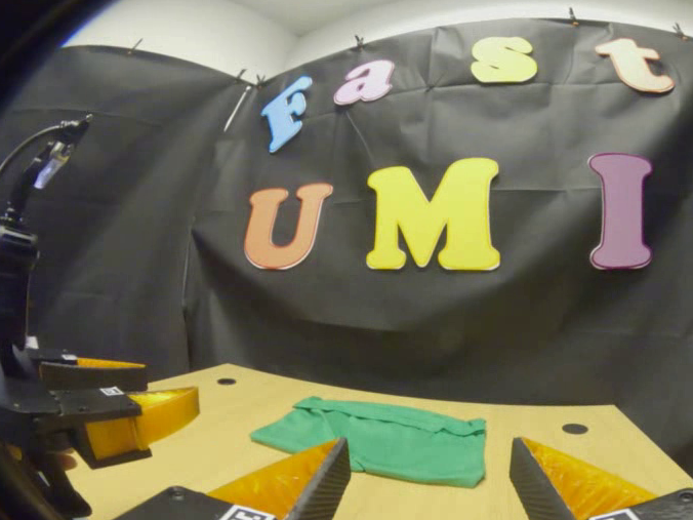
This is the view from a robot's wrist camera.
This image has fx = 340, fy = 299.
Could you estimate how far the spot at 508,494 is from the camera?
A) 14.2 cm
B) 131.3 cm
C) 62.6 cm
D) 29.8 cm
D
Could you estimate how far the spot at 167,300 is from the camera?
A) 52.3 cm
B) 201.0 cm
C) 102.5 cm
C
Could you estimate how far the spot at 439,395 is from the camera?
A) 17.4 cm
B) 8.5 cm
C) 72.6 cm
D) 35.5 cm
C
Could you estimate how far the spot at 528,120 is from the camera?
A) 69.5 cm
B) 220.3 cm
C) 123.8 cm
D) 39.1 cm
A
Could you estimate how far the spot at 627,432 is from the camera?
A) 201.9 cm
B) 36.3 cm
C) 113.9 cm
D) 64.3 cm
B
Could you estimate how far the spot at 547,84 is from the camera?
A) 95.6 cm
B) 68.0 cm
B
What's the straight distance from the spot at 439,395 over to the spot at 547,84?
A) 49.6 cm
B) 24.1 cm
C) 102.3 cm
C
